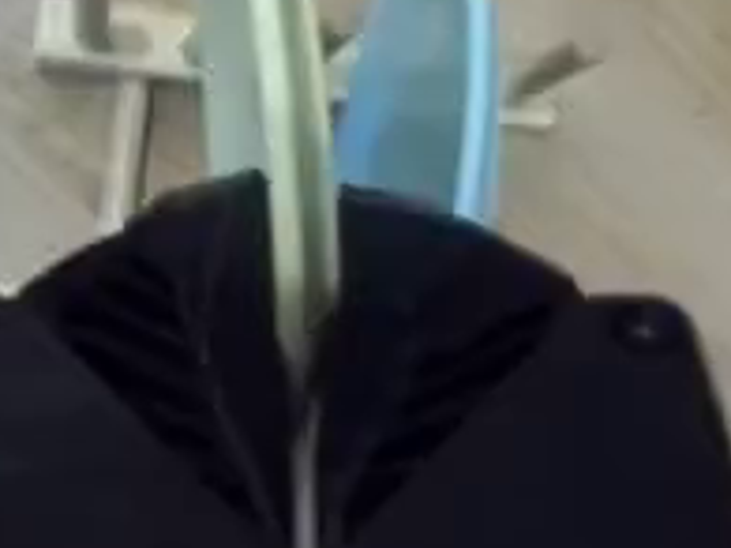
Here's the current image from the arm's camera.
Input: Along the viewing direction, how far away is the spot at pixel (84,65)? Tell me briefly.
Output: It's 31.8 cm away.
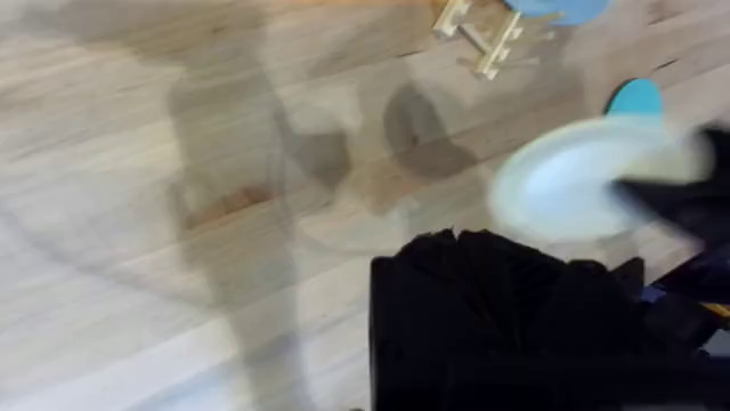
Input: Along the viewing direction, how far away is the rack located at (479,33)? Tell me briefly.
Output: It's 42.7 cm away.
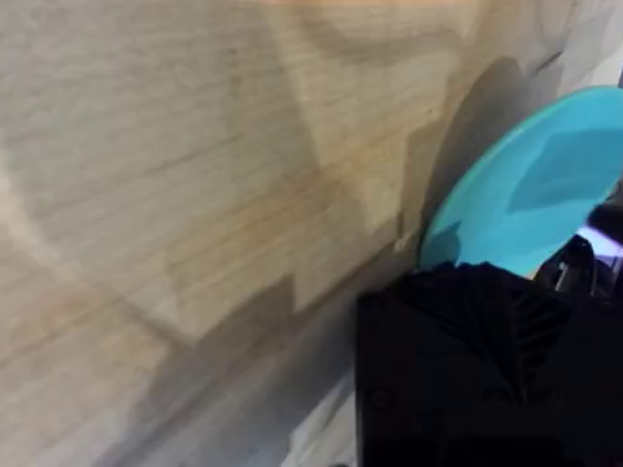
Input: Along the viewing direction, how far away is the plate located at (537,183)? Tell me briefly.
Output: It's 19.2 cm away.
